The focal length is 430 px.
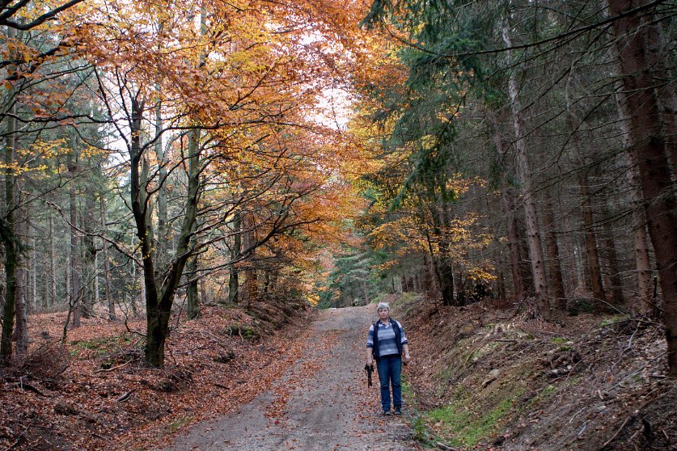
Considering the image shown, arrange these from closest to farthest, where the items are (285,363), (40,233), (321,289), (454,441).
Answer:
(454,441) < (285,363) < (40,233) < (321,289)

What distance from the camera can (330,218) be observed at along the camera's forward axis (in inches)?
631

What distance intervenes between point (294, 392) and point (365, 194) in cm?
1181

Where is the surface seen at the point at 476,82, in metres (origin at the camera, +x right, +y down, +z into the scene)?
(2.15, -2.25, 6.83)

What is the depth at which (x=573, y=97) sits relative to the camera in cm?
527

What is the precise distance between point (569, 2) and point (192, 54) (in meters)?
6.55

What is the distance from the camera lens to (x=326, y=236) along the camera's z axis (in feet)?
61.0

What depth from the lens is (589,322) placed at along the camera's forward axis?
11.1m

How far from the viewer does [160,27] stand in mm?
8754

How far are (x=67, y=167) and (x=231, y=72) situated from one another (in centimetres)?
1167

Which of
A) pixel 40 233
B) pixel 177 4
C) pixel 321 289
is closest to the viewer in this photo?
pixel 177 4

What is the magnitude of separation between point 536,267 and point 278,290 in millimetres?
17800

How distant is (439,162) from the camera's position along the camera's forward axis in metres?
7.05

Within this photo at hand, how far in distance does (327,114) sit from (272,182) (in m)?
2.55

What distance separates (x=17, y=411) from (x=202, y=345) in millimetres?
6909

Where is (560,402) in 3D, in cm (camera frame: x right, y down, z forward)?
(296, 236, 578)

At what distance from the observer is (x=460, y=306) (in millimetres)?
16298

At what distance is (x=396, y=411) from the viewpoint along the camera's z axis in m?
7.53

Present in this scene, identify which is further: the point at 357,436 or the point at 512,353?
the point at 512,353

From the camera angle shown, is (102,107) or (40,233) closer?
(102,107)

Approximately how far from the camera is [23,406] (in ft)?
24.5

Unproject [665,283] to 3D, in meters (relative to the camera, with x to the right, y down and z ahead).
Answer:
(3.43, 0.61, 4.57)

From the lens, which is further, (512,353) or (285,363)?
(285,363)
